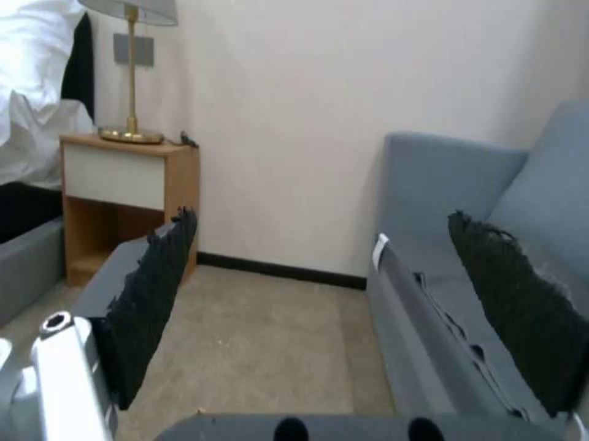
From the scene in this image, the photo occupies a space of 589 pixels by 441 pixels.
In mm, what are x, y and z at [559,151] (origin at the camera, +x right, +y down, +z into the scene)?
(832, -161, 931)

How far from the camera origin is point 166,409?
2.454ft

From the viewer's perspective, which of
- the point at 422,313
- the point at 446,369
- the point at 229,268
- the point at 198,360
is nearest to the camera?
the point at 446,369

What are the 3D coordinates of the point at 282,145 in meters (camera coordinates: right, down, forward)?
(-0.058, -0.254, 1.349)

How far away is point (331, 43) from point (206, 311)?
0.967 meters

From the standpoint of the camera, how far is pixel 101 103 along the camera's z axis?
1.352 meters

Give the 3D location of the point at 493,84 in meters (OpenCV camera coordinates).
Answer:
(0.830, -0.425, 1.239)

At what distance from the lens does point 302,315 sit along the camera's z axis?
1.199 meters

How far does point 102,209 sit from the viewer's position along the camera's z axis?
1.281 metres

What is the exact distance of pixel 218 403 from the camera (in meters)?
0.783

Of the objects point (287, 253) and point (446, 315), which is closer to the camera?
point (446, 315)

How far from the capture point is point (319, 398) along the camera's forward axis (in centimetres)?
84.3

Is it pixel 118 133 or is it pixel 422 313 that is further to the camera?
pixel 118 133

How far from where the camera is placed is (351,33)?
124.8cm

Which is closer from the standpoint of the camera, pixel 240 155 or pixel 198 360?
pixel 198 360

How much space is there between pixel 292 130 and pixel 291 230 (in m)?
0.349

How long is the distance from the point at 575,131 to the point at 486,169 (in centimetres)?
26.7

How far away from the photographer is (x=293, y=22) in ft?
4.122

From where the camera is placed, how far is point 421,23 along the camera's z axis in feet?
4.001

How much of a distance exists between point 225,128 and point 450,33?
3.275 feet

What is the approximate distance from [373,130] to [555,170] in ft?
2.077

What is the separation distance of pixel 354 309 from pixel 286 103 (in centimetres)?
73.7

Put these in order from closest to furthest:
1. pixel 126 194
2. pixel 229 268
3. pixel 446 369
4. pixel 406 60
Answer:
pixel 446 369 < pixel 126 194 < pixel 406 60 < pixel 229 268
